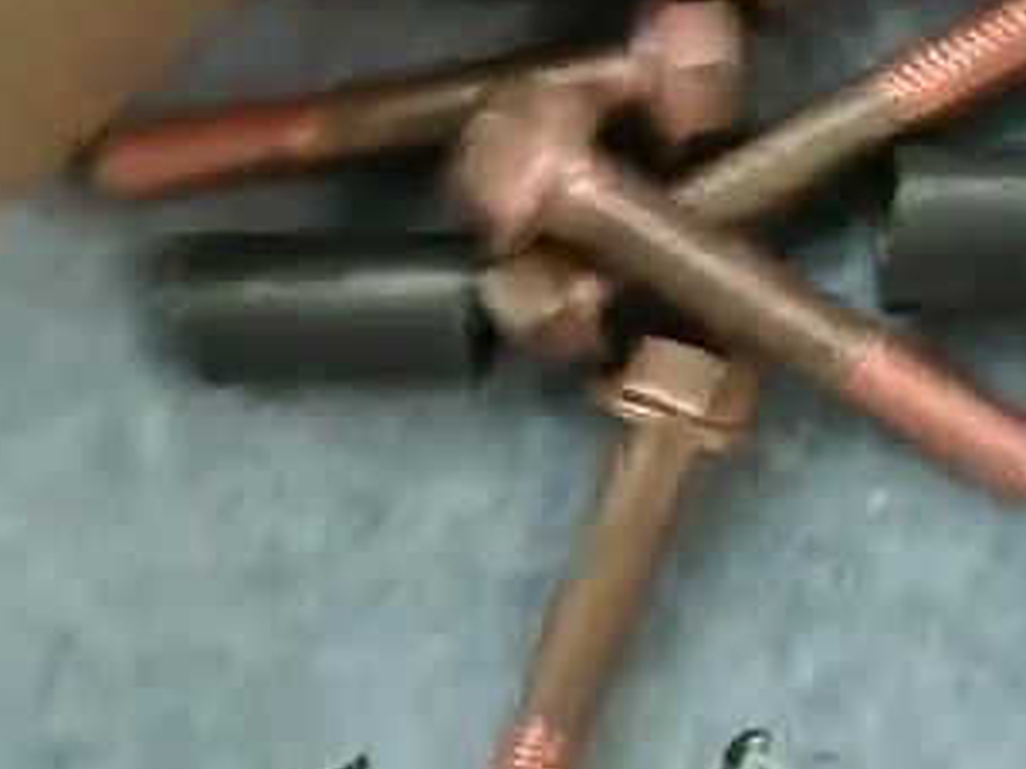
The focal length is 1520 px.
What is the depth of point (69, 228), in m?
0.189
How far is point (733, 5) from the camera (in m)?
0.164
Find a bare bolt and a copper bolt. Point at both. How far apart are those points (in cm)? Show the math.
Bare bolt: pixel (682, 62), depth ≈ 16.0 cm
Copper bolt: pixel (682, 401), depth ≈ 16.5 cm
Gap in the image plane ≈ 3.5 cm
Depth gap = 16.5 - 16.0 = 0.5 cm
Total distance = √(gap in the image plane² + depth gap²) = √(3.5² + 0.5²) = 3.5 cm
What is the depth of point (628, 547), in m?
0.173
